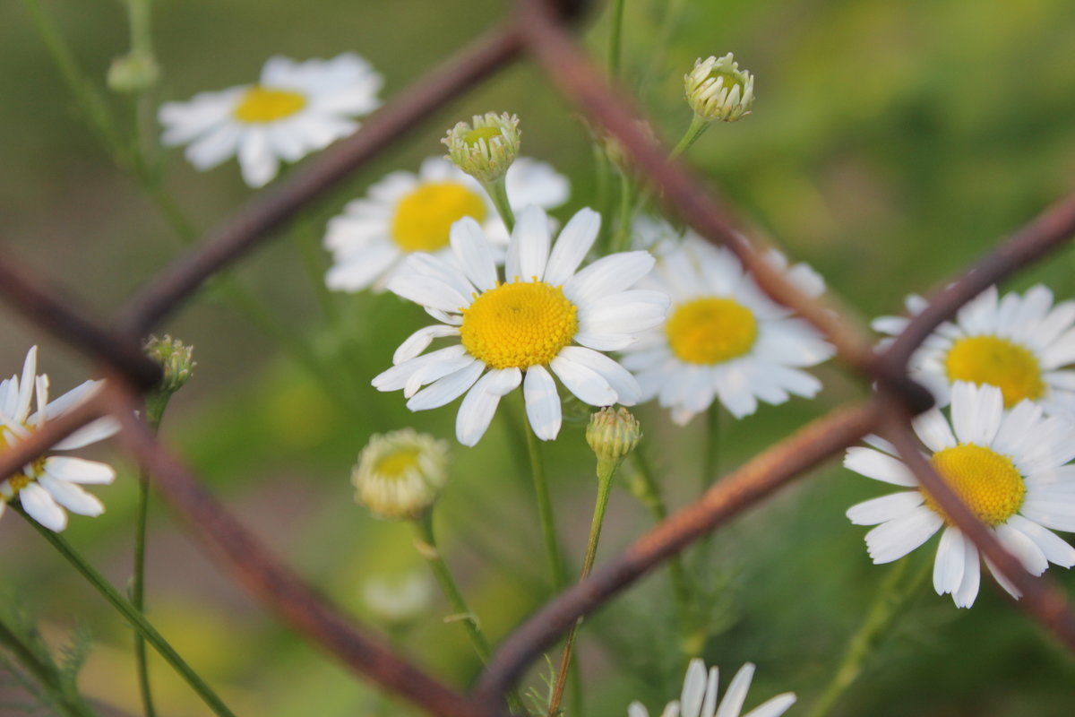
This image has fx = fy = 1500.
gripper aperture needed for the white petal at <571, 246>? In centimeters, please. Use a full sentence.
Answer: The white petal at <571, 246> is roughly 0.4 centimeters across.
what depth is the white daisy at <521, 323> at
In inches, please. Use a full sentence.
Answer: The white daisy at <521, 323> sits 6.9 inches from the camera.
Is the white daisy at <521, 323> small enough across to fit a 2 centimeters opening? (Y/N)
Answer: N
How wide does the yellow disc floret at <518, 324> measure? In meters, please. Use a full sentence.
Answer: Side to side, the width of the yellow disc floret at <518, 324> is about 0.014 meters.
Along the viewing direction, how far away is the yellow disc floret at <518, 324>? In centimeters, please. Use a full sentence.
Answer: The yellow disc floret at <518, 324> has a depth from the camera of 17.4 centimeters.
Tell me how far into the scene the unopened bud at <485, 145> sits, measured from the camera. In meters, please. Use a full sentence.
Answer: In this image, the depth of the unopened bud at <485, 145> is roughly 0.180 meters.
